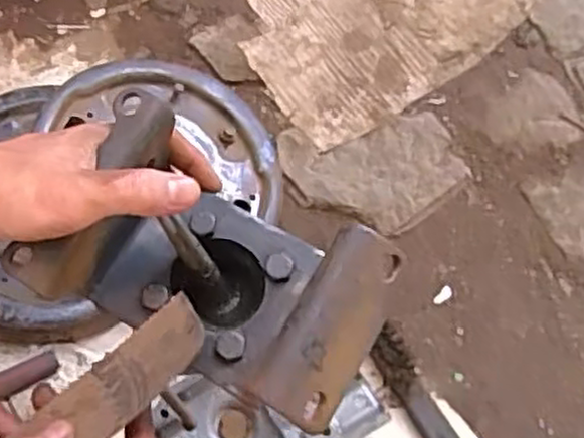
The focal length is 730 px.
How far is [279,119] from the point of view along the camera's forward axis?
954 millimetres

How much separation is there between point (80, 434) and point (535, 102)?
84.7 centimetres

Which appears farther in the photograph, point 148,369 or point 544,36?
point 544,36

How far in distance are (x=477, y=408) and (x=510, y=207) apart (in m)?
0.248

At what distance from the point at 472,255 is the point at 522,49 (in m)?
0.308

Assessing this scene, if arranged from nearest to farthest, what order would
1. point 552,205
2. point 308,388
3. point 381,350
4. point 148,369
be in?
point 308,388 → point 148,369 → point 381,350 → point 552,205

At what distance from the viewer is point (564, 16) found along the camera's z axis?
108.4 centimetres

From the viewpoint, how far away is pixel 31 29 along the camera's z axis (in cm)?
93.9

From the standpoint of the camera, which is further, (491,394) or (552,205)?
(552,205)

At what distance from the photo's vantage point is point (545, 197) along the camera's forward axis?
99.1 cm

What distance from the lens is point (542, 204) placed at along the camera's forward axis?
987 mm

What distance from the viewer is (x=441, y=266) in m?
0.938

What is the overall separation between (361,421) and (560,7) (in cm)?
65.5

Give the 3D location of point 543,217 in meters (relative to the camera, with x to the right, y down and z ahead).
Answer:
(0.293, -0.006, 0.983)

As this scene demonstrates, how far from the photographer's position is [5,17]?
93.4cm

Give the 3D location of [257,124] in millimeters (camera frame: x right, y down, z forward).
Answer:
(-45, -120, 931)

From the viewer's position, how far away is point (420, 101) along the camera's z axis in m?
1.006

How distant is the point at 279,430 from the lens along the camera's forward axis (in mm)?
784

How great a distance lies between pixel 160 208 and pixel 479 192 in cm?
71.9

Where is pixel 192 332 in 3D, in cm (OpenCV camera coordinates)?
(-4.8, 5.4, 35.1)

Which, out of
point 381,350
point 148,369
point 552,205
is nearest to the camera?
point 148,369

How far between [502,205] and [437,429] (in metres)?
0.291

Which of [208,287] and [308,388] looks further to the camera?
[208,287]
